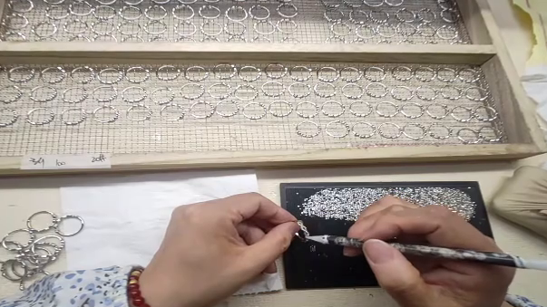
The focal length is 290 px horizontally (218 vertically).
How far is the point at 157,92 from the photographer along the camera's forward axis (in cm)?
25.6

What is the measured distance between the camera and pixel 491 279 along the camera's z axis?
0.138 meters

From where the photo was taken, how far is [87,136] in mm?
231

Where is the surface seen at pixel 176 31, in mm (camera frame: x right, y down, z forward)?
(-93, -152, 286)

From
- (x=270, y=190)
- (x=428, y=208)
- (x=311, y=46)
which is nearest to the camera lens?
(x=428, y=208)

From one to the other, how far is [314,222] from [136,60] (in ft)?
0.804

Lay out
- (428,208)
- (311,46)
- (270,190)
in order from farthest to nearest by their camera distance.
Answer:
(311,46)
(270,190)
(428,208)

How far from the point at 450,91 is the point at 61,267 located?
1.294 ft

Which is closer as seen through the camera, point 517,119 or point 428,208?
point 428,208

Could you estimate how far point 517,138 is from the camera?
0.277m

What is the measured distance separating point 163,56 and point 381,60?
202mm

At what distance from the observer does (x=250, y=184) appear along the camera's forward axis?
9.07 inches

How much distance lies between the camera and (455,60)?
30.2 cm

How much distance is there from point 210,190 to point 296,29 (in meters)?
0.226

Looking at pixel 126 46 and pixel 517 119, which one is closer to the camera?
pixel 126 46

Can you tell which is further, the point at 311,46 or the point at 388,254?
the point at 311,46

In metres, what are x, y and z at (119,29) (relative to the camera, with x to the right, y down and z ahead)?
(-0.145, -0.153, 0.280)

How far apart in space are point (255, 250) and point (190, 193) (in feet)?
0.288

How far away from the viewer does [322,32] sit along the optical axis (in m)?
0.308

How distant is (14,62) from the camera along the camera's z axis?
252mm

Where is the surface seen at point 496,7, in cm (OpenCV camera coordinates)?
(25.2, -21.6, 37.2)

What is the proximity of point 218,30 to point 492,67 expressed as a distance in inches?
10.54

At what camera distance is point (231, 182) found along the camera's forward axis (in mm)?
229
